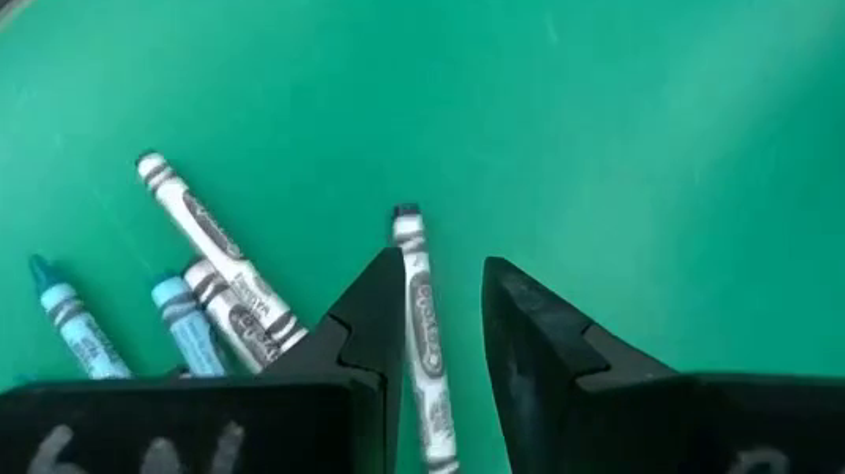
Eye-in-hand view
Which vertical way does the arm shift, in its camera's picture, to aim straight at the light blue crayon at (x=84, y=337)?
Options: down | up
down
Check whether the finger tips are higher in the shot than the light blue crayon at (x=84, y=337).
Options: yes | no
yes
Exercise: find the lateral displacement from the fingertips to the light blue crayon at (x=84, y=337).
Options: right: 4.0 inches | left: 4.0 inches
left: 4.0 inches
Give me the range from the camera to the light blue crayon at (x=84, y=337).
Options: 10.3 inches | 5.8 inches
5.8 inches
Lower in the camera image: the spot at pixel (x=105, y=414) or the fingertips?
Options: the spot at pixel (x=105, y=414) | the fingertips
the spot at pixel (x=105, y=414)
